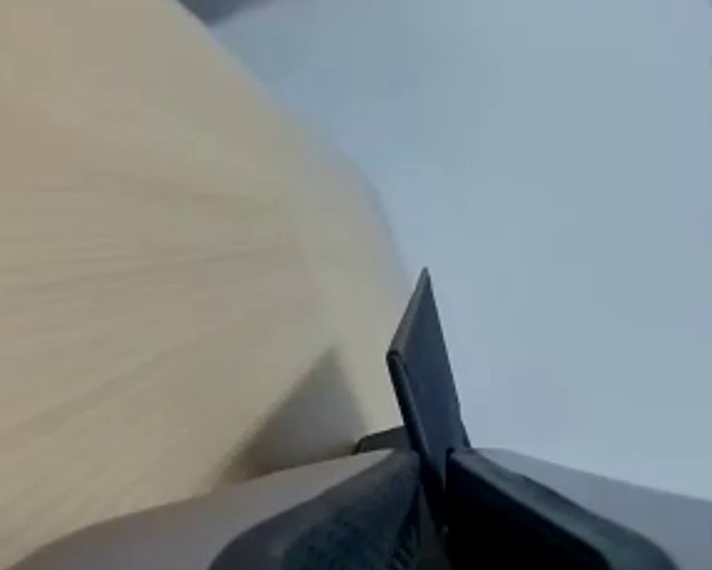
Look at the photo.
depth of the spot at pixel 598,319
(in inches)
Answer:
Looking through the camera, the spot at pixel 598,319 is about 37.1 in away.
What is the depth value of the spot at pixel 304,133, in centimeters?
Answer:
Along the camera's viewing axis, the spot at pixel 304,133 is 50.4 cm out.
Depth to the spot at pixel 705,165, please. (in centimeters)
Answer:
The estimated depth of the spot at pixel 705,165 from the camera is 80.8 cm.
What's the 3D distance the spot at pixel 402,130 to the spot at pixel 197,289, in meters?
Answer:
The spot at pixel 197,289 lies at a distance from the spot at pixel 402,130 of about 0.977 m.
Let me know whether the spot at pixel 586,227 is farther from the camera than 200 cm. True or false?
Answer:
false
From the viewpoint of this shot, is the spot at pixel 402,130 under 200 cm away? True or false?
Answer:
true
